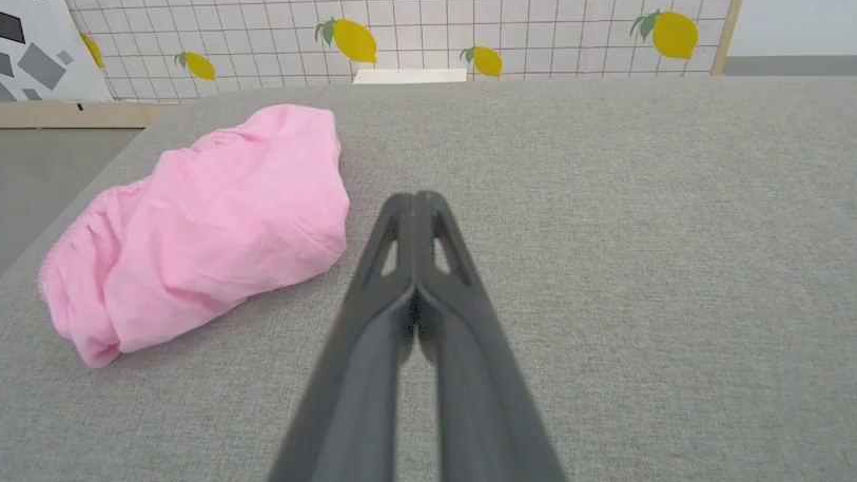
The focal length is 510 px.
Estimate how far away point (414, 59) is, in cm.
100.2
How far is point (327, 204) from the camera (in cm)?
26.4
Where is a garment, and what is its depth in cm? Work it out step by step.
Pixel: (220, 231)
Endpoints: (45, 300), (337, 170)
Size in pixels = sqrt((337 - 45)^2 + (300 - 170)^2) = 320 px
Real size: about 15.3 cm
Distance = focal length * real size / size in pixels = 510 * 15.3 / 320 = 24.4 cm
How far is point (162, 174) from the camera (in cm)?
26.6
